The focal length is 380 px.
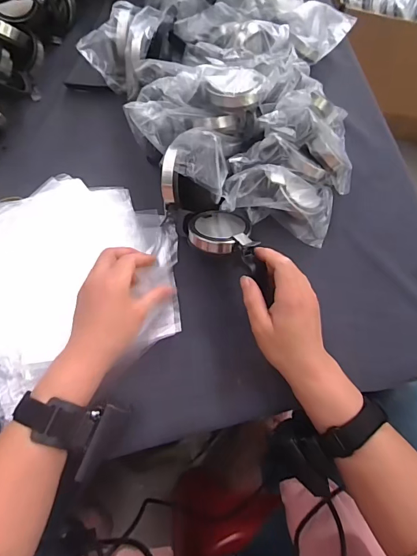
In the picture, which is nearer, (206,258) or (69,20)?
(206,258)

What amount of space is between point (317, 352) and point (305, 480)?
0.408 feet

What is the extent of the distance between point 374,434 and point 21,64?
0.587m

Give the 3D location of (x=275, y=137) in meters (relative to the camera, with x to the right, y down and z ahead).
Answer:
(0.075, -0.158, 0.406)

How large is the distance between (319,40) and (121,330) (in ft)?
1.474

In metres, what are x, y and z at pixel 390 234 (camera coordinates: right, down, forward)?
(0.223, -0.055, 0.451)

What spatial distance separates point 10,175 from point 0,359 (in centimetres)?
23.2

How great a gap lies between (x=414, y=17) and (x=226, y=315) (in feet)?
2.275

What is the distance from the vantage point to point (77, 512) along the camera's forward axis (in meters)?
0.729

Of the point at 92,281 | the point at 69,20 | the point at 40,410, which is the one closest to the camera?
the point at 40,410

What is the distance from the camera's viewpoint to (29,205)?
45.1 centimetres

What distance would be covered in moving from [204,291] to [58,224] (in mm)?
188

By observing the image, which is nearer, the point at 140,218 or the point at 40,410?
the point at 40,410

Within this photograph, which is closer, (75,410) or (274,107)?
(75,410)

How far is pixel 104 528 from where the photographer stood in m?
0.733

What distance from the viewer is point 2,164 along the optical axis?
49.3cm

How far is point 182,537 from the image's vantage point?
2.175 feet

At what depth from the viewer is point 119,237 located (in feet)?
1.497

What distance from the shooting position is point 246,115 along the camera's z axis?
1.420 feet

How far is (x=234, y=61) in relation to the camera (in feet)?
1.462

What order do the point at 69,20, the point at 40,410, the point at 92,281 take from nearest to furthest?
the point at 40,410, the point at 92,281, the point at 69,20

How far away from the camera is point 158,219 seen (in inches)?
18.13

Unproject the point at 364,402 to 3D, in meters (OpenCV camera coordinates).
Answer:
(0.151, 0.119, 0.375)
